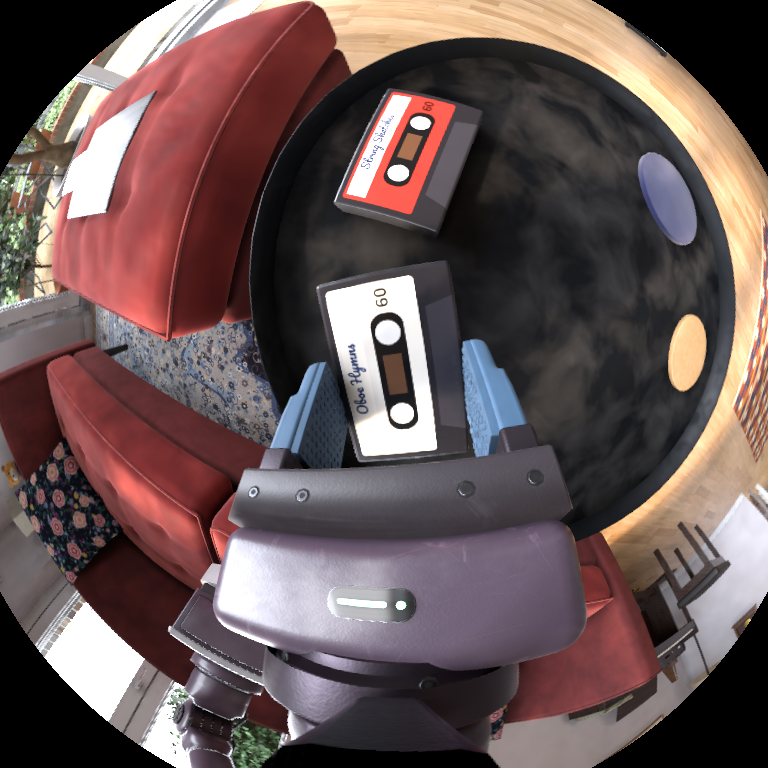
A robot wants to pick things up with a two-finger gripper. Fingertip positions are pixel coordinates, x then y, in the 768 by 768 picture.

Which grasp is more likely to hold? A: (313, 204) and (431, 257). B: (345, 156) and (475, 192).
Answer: B

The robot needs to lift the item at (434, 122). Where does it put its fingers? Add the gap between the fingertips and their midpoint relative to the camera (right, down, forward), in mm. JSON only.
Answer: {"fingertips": [[351, 147], [477, 181]], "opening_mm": 86, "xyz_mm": [18, -142, 124]}

